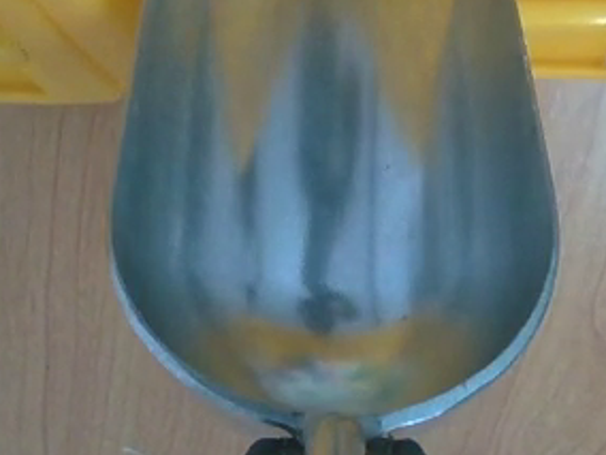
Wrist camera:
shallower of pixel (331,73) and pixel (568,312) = pixel (331,73)
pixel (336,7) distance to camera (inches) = 4.7
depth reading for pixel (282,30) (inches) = 4.6
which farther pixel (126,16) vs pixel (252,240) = pixel (126,16)
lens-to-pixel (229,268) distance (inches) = 4.3
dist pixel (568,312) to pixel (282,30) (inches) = 6.3
